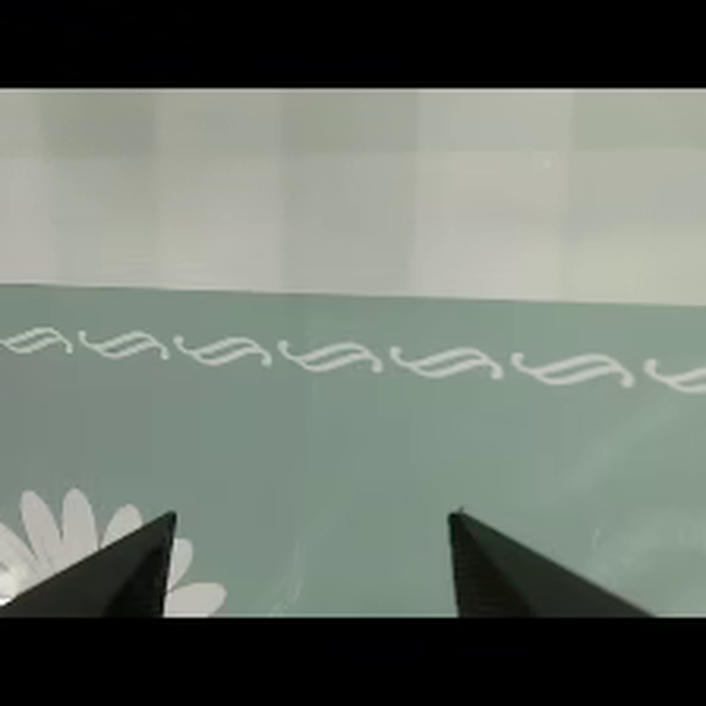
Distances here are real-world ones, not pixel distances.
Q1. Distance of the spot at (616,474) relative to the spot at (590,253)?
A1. 7 centimeters.

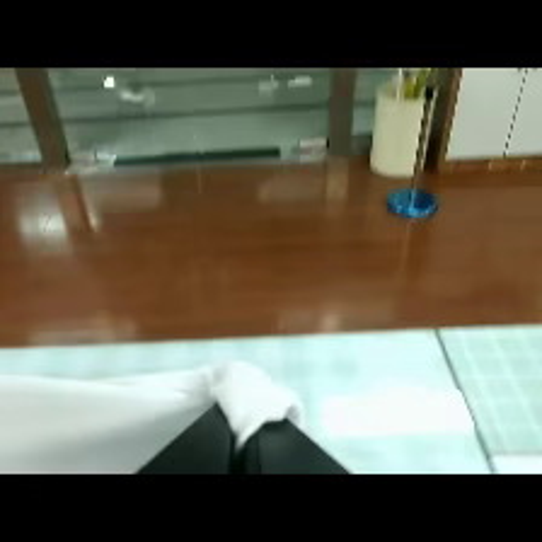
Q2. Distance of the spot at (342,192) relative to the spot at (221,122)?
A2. 34 centimeters.

